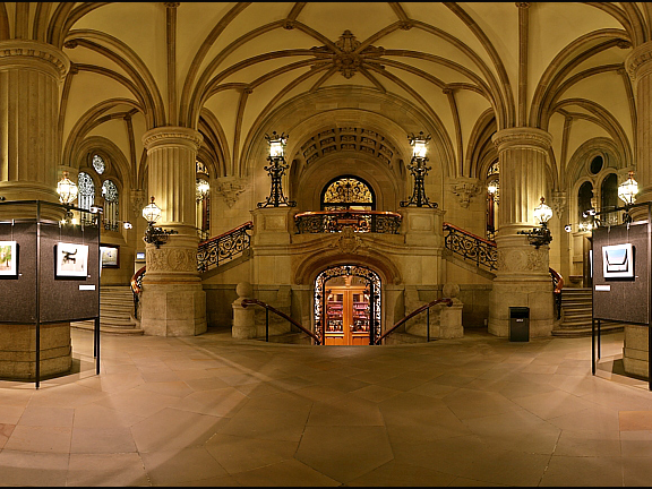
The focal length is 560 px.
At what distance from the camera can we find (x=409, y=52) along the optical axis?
16572 mm

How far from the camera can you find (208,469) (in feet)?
16.2

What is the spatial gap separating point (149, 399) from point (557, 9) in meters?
11.8

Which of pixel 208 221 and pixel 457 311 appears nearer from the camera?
pixel 457 311

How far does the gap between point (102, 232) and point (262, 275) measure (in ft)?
32.5

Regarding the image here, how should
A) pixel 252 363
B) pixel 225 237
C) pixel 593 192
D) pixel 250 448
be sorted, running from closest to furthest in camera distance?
pixel 250 448 < pixel 252 363 < pixel 225 237 < pixel 593 192

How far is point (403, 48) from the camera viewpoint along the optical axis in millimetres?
16641

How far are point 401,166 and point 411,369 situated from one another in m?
15.2

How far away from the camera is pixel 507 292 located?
1369 cm

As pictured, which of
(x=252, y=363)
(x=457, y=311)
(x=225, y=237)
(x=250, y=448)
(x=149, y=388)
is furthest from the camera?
(x=225, y=237)

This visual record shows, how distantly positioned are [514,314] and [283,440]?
813 cm

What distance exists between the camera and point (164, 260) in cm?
1399

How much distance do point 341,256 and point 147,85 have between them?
657 centimetres

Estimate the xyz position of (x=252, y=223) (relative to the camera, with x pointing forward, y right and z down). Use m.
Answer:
(16.11, -2.07, -0.60)

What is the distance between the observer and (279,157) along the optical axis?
15.8 meters

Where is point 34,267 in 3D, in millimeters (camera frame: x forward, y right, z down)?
(7940, -4032, 322)

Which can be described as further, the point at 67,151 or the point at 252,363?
the point at 67,151

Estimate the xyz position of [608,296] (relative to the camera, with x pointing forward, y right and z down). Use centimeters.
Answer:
(843, 433, 79)

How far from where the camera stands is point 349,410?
6.63 meters

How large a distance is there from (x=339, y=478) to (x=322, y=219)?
11.3 meters

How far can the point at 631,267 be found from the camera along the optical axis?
26.0 feet

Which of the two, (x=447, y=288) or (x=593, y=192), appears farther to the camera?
(x=593, y=192)

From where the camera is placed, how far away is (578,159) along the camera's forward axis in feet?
74.4
